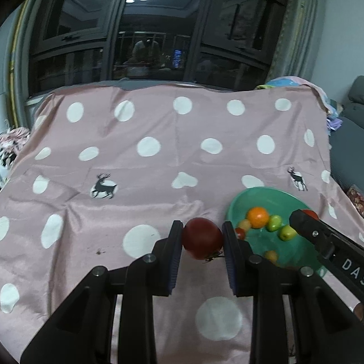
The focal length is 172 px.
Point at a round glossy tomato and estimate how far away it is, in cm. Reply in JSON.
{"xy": [202, 237], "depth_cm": 10.6}
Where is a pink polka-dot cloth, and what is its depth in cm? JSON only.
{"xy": [159, 173], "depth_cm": 42.7}
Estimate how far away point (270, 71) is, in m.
1.018
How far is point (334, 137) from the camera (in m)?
0.631
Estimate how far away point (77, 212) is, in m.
0.259
